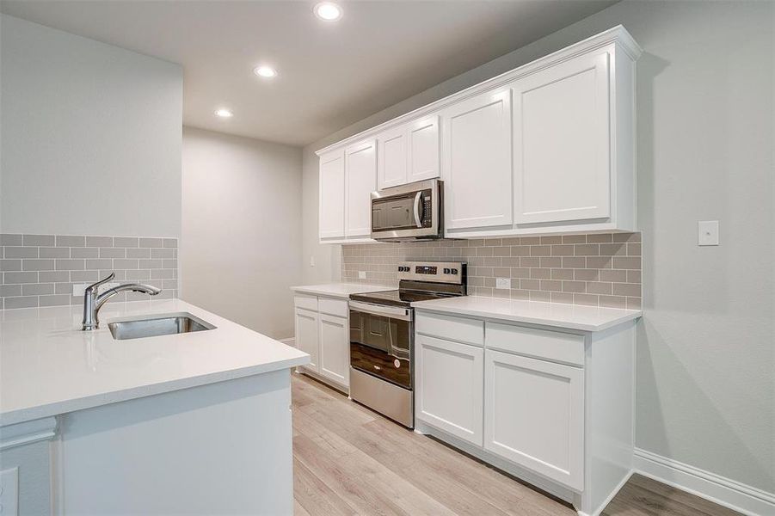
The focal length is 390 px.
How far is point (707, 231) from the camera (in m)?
1.92
